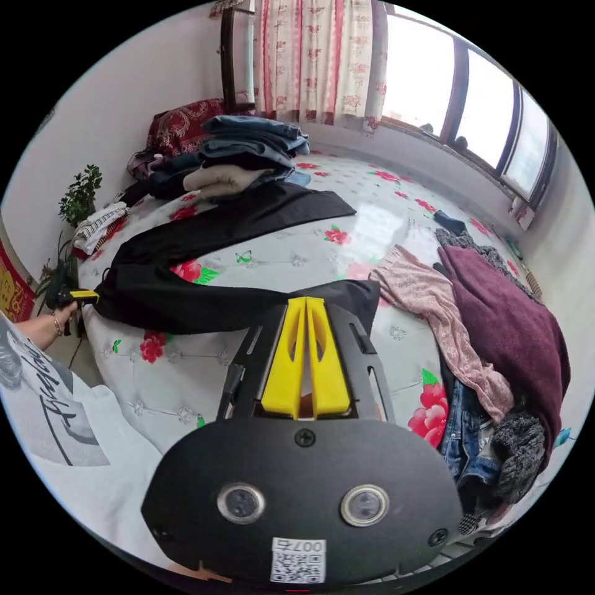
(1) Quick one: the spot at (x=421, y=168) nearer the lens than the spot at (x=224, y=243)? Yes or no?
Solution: no
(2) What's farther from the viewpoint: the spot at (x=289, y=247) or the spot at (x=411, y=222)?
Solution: spot at (x=411, y=222)
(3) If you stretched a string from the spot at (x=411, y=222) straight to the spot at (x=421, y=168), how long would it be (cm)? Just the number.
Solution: 100.9
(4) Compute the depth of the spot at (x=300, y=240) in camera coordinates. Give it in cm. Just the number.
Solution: 47.2
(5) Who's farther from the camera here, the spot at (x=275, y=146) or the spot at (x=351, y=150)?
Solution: spot at (x=351, y=150)
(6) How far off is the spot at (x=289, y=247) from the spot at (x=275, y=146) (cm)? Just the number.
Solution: 33.4
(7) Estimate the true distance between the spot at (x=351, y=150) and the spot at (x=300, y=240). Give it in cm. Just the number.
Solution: 136.6
